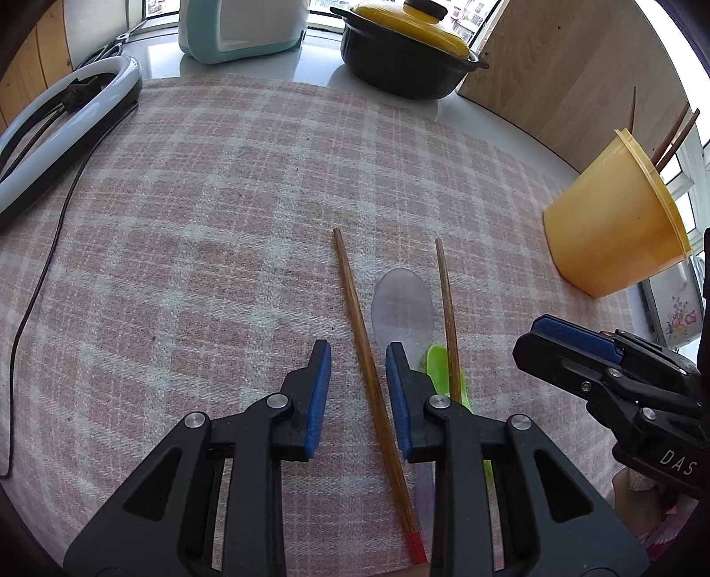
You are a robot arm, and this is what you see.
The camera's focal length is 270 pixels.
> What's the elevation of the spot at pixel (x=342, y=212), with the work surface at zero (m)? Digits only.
0.000
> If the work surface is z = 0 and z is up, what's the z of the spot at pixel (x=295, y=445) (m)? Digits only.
0.050
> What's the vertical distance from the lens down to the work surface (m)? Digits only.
0.129
